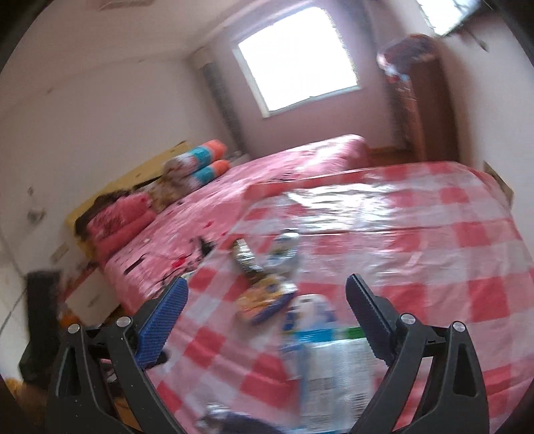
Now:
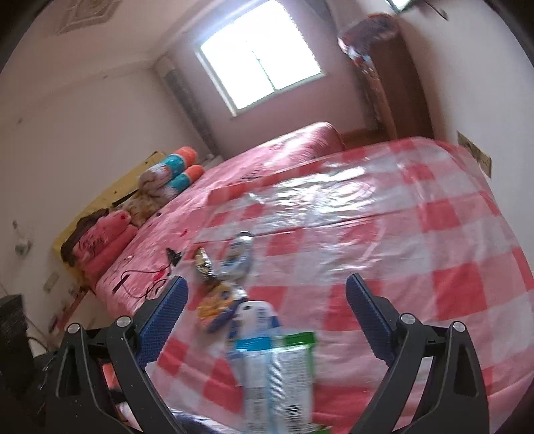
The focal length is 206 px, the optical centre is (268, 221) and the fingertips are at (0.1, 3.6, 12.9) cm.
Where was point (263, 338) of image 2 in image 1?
[323, 331]
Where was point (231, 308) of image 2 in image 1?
[280, 301]
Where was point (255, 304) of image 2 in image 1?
[313, 297]
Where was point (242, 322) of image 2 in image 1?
[300, 315]
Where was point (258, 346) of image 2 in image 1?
[319, 338]
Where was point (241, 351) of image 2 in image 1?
[301, 342]
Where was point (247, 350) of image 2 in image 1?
[309, 341]
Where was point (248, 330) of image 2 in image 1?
[308, 322]
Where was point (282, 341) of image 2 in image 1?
[342, 334]
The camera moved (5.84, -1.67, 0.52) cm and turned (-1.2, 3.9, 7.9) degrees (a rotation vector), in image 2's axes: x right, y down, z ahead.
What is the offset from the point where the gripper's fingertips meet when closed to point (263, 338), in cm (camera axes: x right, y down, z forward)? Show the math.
Match in image 1: (323, 331)
Lens distortion: too large to triangulate
Estimated depth ~ 16.3 cm
Right of the camera ~ -0.5 cm
Down from the camera ~ 10.5 cm
Offset = (right, down, depth) - fingertips = (-0.5, 10.5, 16.3) - (0.1, 3.6, 12.9) = (-0.6, 6.9, 3.4) cm
Is that point where the fingertips would close? no
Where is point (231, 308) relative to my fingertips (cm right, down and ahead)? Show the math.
Match in image 1: (280, 301)
Lens distortion: too large to triangulate
Estimated depth ~ 24.5 cm
Right of the camera ~ -4.8 cm
Down from the camera ~ 11.2 cm
Offset = (right, down, depth) - fingertips = (-4.8, 11.2, 24.5) - (0.1, 3.6, 12.9) = (-4.9, 7.6, 11.6) cm
Is that point where the fingertips would close? no
